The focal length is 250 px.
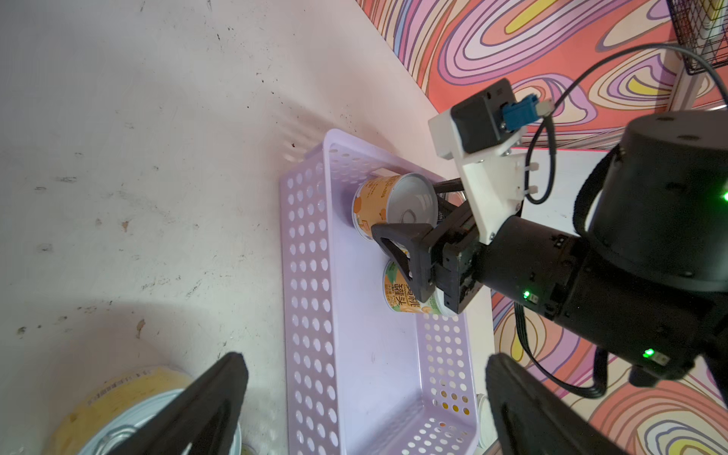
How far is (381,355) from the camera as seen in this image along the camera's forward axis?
333 millimetres

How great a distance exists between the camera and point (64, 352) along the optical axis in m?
0.139

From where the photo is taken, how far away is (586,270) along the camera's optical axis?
0.165 metres

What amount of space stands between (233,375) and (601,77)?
830 millimetres

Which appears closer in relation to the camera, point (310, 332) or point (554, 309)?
point (554, 309)

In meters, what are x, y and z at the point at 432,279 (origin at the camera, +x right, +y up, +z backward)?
(0.056, -0.044, -0.214)

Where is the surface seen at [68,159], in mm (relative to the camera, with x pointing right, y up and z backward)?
(-175, 35, -150)

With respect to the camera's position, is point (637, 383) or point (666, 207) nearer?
point (666, 207)

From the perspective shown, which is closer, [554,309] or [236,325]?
[554,309]

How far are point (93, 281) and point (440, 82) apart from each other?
64.9 centimetres

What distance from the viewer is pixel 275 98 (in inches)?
10.51

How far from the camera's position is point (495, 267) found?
0.649ft

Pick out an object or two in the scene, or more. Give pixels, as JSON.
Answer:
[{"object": "green-and-yellow-labelled tin", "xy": [410, 300]}]

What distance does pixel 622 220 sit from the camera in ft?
0.448

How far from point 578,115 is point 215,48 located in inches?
32.74

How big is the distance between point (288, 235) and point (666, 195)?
0.806ft

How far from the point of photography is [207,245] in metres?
0.198

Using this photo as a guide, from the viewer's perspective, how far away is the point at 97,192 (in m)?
0.157
